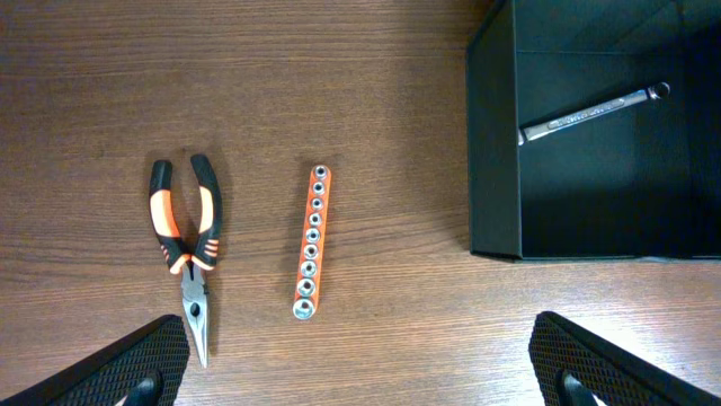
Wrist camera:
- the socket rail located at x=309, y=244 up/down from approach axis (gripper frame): 3.2 inches down
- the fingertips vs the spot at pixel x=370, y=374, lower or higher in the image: higher
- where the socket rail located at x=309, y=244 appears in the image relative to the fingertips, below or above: above
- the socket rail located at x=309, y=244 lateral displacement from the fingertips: 1.6 inches to the left
